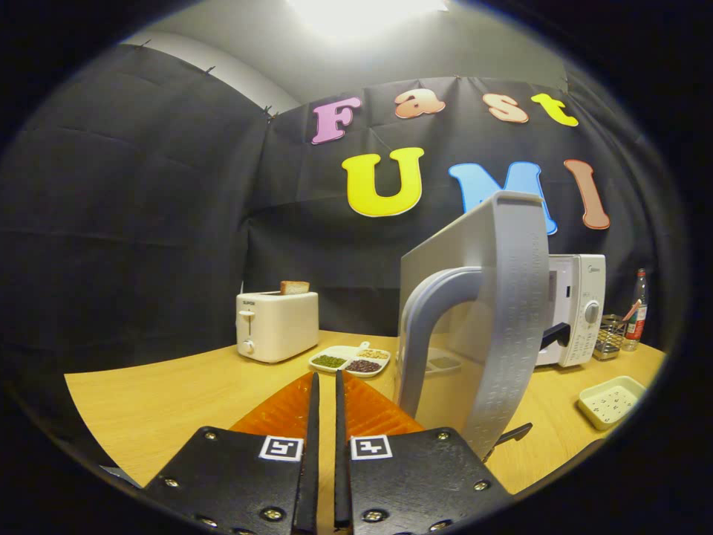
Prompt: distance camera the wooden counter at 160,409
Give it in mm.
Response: Approximately 206 millimeters

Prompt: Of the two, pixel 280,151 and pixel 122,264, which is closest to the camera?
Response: Pixel 122,264

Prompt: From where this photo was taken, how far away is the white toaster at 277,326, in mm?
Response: Approximately 471 millimeters

